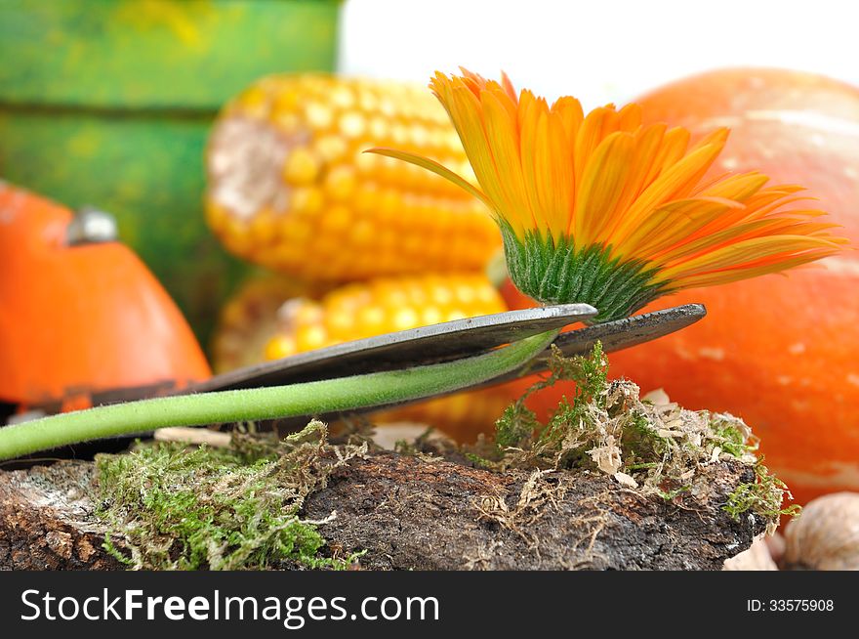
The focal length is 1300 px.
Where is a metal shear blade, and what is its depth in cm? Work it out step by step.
Location: (459, 343)
Endpoints: (185, 390), (705, 312)
Size in the image = √((705 − 185)² + (390 − 312)²) = 526 px
Actual size ≈ 8.3 cm
Distance from the camera = focal length × actual size / size in the image = 1300 × 8.3 / 526 = 20.5 cm
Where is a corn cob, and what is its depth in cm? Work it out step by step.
Location: (341, 186)
Endpoints: (209, 148), (493, 224)
Size in the image = √((493 − 209)² + (224 − 148)²) = 294 px
Actual size ≈ 8.5 cm
Distance from the camera = focal length × actual size / size in the image = 1300 × 8.5 / 294 = 37.6 cm
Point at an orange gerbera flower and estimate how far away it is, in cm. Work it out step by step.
Location: (616, 198)
Endpoints: (378, 151), (838, 249)
Size in the image = √((838 − 378)² + (249 − 151)²) = 470 px
Actual size ≈ 7.0 cm
Distance from the camera = focal length × actual size / size in the image = 1300 × 7.0 / 470 = 19.4 cm
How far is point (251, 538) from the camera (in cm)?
18.9
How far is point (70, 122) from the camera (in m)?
0.402
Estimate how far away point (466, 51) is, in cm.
43.0
